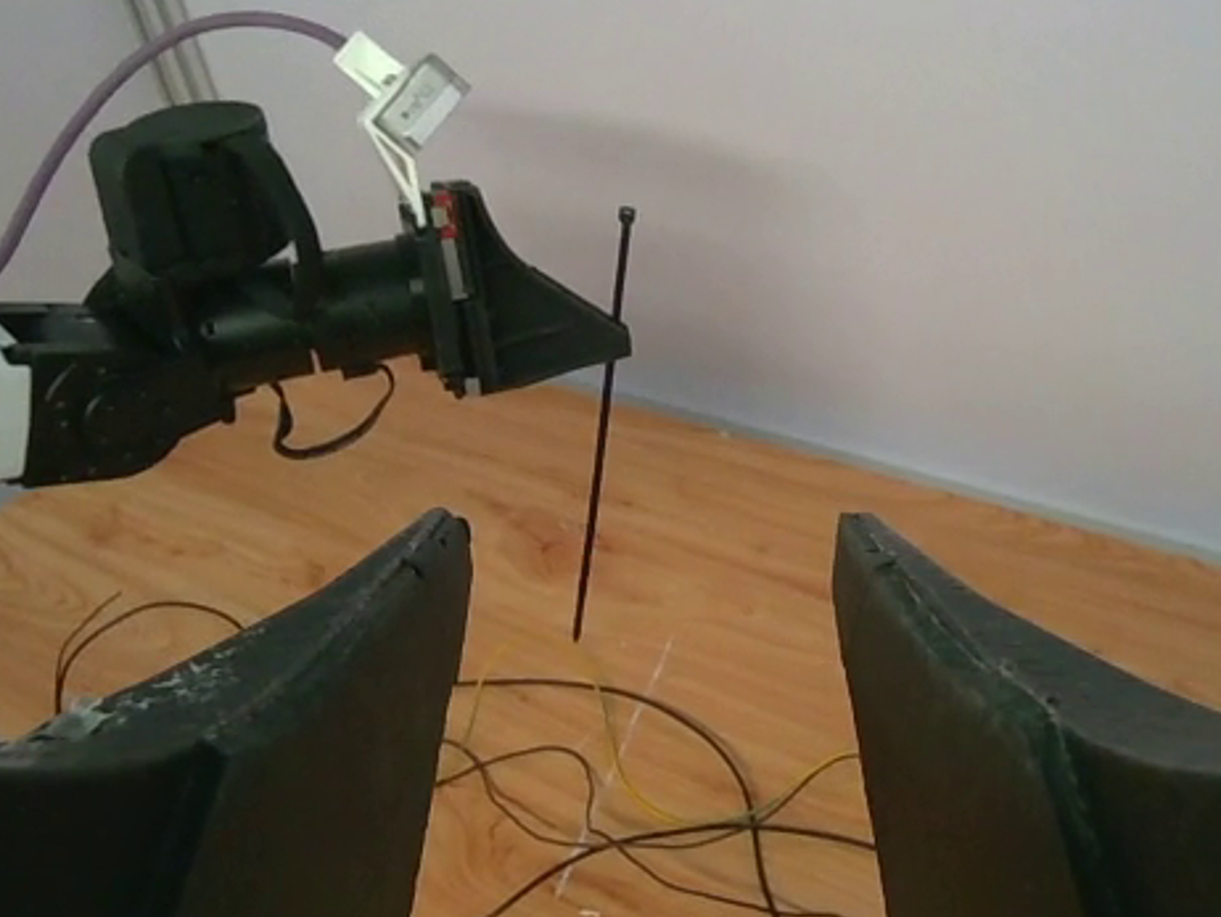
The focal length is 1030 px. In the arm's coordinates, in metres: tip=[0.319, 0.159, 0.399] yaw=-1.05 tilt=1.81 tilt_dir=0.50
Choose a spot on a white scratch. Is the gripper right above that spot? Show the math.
White scratch: pixel (601, 791)
Going straight down, the gripper lands: below the picture
Error right in the picture ~ -0.061 m
Error up in the picture ~ 0.209 m
Picture right, in the arm's axes = (cos(yaw), sin(yaw)) = (cos(-1.05), sin(-1.05)) = (0.498, -0.867)
Picture up, in the arm's axes = (-sin(yaw), cos(yaw)) = (0.867, 0.498)
Move = error right * picture right + error up * picture up = -0.061 * (0.498, -0.867) + 0.209 * (0.867, 0.498) = (0.151, 0.157) m
Goal = tip + move = (0.319, 0.159) + (0.151, 0.157) = (0.470, 0.316) m
Length of the move = sqrt(0.151**2 + 0.157**2) = 0.218 m
Lined up (within 0.02 m)? 0.218 >= 0.02, so no
